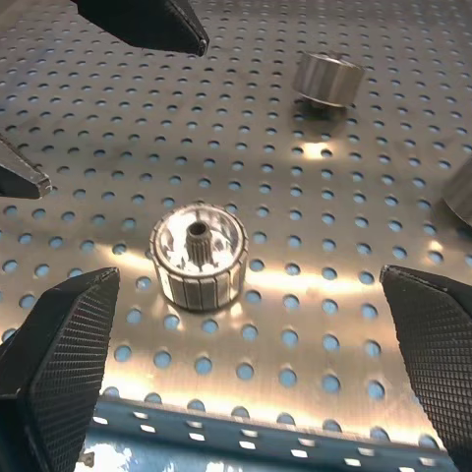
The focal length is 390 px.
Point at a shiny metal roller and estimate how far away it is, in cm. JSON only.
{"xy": [199, 243], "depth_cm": 15.3}
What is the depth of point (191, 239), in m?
0.153
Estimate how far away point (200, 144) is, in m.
0.240
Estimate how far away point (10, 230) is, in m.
0.199
